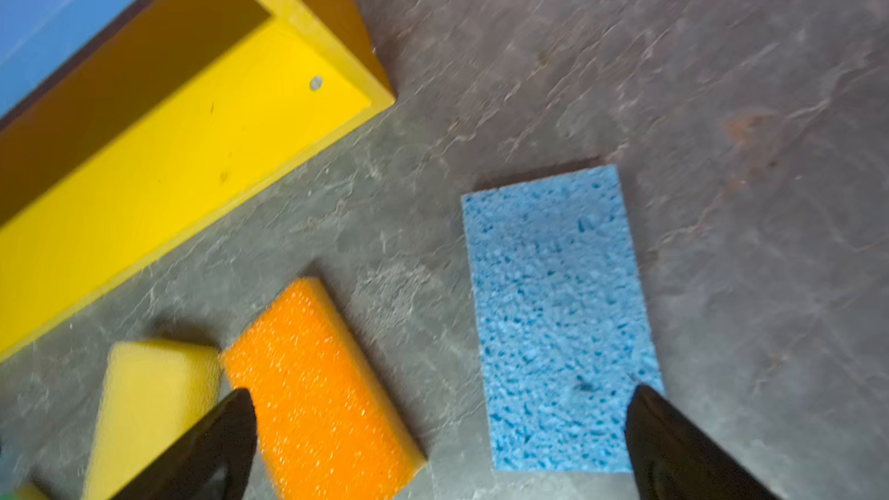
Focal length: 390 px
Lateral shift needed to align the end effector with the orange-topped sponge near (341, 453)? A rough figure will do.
Maybe 49 mm left.
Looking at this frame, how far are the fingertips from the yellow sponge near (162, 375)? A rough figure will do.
Roughly 224 mm.
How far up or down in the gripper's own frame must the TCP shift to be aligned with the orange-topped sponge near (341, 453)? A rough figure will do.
It's 110 mm down in the gripper's frame.
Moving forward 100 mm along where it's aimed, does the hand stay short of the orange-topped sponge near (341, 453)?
No.
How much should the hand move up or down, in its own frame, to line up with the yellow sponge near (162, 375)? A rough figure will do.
The gripper should go 109 mm down.
